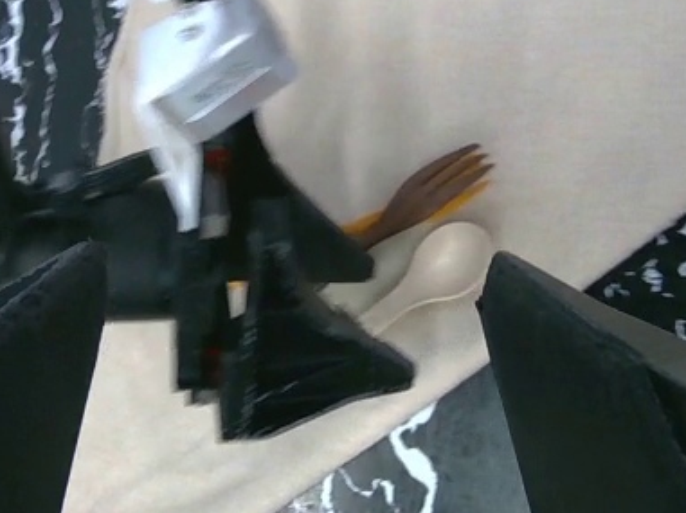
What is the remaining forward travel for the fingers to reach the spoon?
About 0.11m along the axis.
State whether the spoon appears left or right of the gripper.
Confirmed: right.
